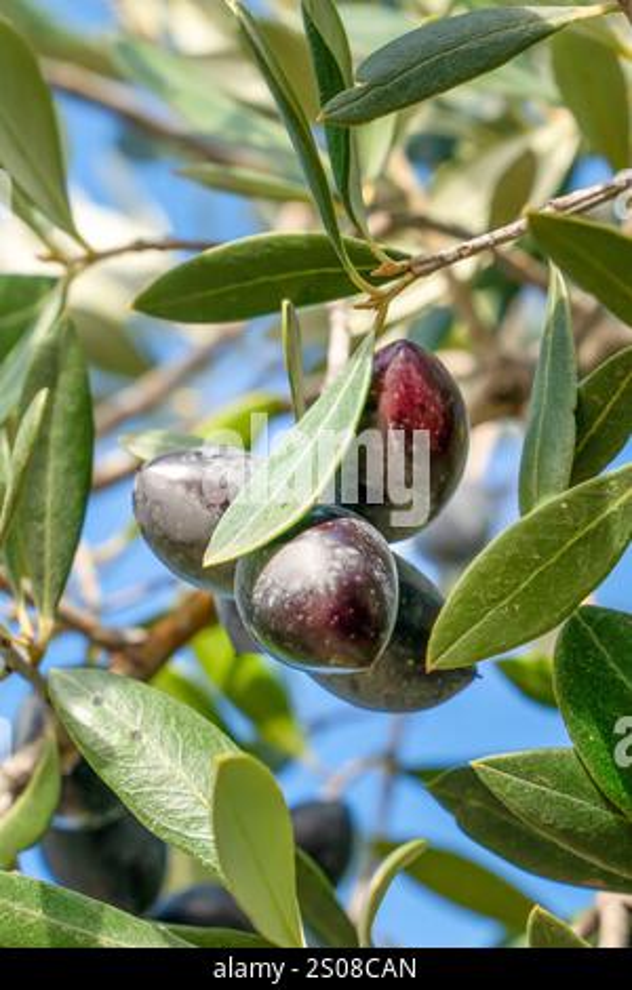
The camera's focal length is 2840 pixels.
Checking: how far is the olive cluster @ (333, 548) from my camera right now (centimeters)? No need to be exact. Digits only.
31

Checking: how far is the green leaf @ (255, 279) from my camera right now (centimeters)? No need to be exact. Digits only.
35

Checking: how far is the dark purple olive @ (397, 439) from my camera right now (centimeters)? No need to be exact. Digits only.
33

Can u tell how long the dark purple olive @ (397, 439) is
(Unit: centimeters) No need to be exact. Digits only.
2

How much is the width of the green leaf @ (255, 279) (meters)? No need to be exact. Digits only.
0.01

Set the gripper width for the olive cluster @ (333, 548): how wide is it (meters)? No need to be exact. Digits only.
0.04

